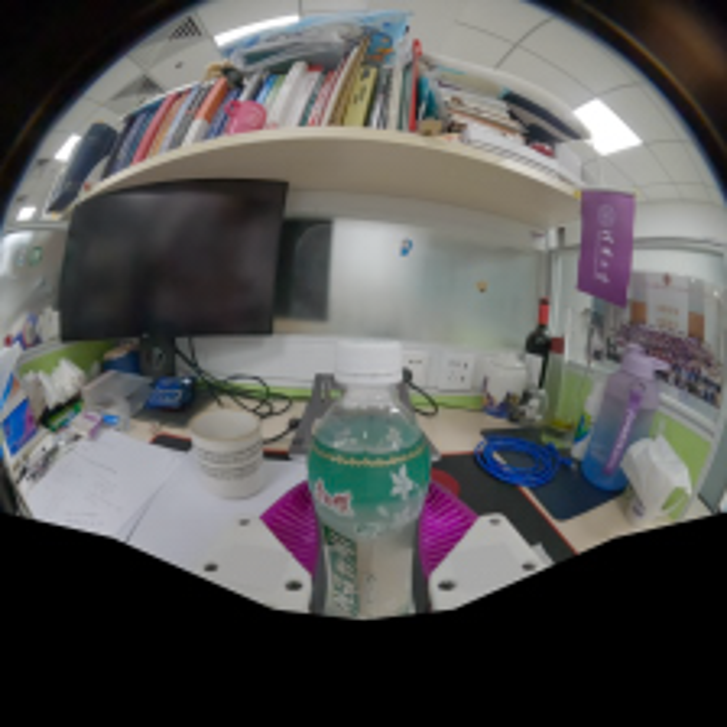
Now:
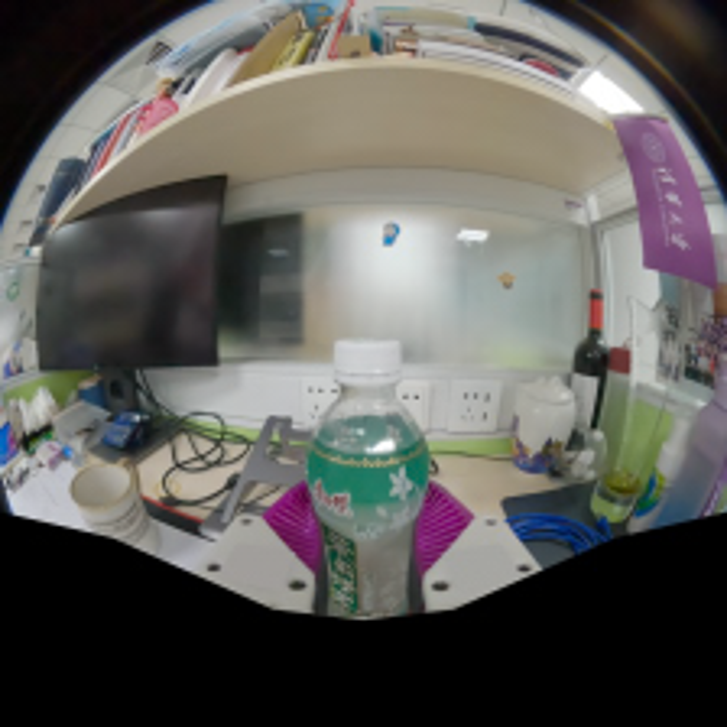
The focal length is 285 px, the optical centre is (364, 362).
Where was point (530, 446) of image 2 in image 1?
[496, 397]
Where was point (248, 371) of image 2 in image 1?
[291, 341]
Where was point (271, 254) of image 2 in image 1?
[312, 249]
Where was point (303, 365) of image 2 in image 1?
[337, 337]
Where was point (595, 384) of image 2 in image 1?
[540, 360]
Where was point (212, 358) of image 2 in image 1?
[268, 328]
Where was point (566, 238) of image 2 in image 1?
[528, 259]
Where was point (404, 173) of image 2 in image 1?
[420, 203]
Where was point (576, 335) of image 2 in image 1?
[528, 327]
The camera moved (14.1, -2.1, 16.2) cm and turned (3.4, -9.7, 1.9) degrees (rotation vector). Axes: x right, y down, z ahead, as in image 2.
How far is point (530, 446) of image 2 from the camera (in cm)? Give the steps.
Same point in image 1: (496, 397)
Lens distortion: too large to triangulate
Estimated depth ≈ 32.7 cm
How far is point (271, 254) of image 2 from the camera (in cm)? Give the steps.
Same point in image 1: (312, 249)
Lens distortion: too large to triangulate
Estimated depth ≈ 43.7 cm
